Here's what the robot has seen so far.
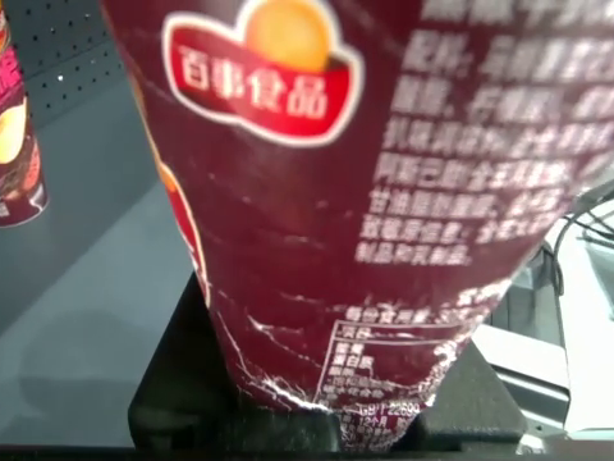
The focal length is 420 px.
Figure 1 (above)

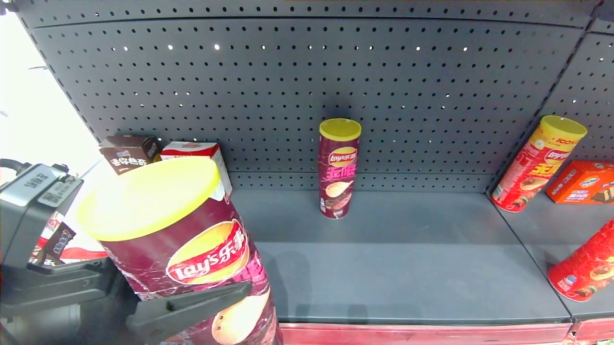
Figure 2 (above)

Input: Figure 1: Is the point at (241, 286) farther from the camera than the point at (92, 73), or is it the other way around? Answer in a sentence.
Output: Of the point at (241, 286) and the point at (92, 73), the one with the larger depth is the point at (92, 73).
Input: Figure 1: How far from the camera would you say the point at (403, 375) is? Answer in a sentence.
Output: From where the picture was taken, the point at (403, 375) is about 2.5 in away.
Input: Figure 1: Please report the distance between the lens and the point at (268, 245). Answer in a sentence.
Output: From where the picture was taken, the point at (268, 245) is about 1.9 in away.
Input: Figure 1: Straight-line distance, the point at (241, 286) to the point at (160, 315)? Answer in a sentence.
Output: Going straight from the point at (241, 286) to the point at (160, 315) covers 11.3 in.
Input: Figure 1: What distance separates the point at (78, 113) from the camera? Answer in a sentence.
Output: The point at (78, 113) has a depth from the camera of 18.1 in.
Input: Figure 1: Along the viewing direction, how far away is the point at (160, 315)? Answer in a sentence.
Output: The camera sees the point at (160, 315) at a depth of 12.5 in.
